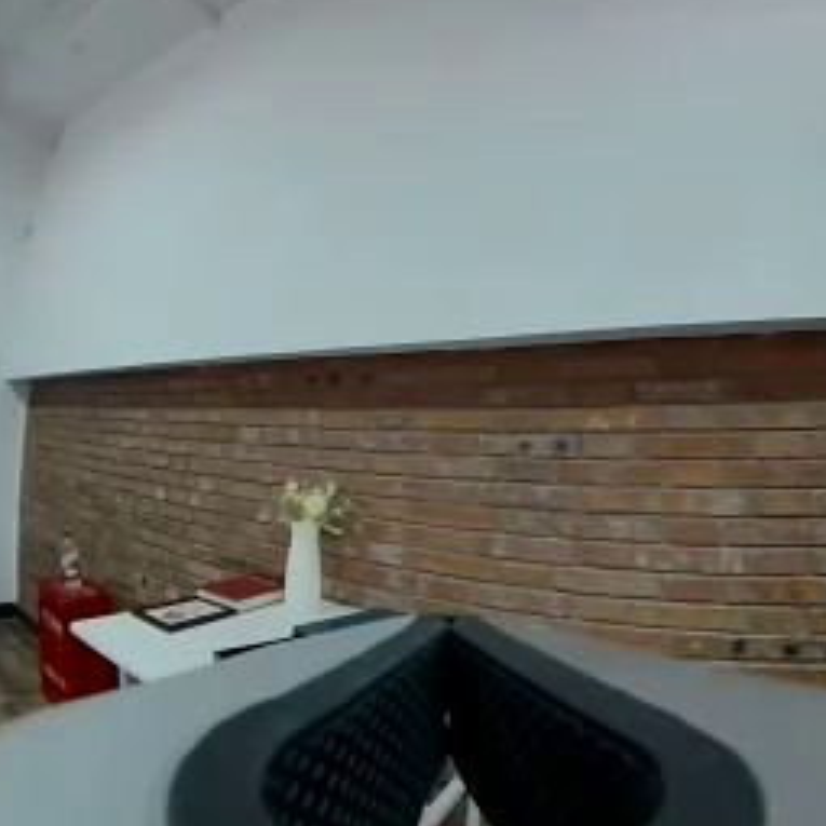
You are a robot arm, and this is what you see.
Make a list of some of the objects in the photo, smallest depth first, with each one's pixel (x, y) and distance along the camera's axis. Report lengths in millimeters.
white vase: [302, 565]; 1183 mm
red box: [69, 668]; 1474 mm

